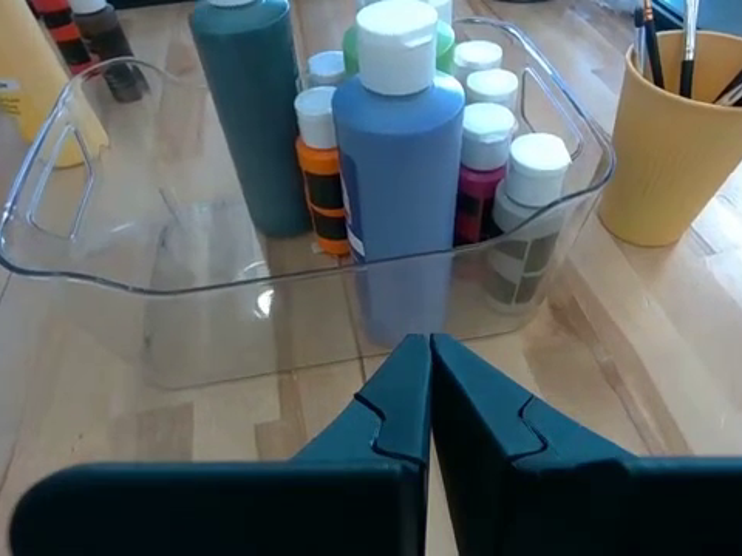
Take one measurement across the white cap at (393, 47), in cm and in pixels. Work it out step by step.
Real size ~ 2.7 cm
Edges: (357, 47), (435, 47)
Apparent size = 435 - 357 = 78 px
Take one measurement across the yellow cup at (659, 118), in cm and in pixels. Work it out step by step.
Real size ~ 7.2 cm
Edges: (622, 88), (728, 173)
Apparent size = sqrt((728 - 622)**2 + (173 - 88)**2) = 136 px
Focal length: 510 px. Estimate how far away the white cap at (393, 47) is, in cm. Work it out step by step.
Depth = focal length * real size / apparent size = 510 * 2.7 / 78 = 17.7 cm
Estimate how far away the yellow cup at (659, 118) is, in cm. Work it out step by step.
Depth = focal length * real size / apparent size = 510 * 7.2 / 136 = 27.0 cm
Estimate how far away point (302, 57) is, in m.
0.499
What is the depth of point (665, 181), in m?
0.275
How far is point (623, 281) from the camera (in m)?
0.302
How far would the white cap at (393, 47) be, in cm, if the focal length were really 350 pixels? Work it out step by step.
Depth = focal length * real size / apparent size = 350 * 2.7 / 78 = 12.1 cm
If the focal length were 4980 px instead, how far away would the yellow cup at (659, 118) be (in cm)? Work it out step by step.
Depth = focal length * real size / apparent size = 4980 * 7.2 / 136 = 263.6 cm
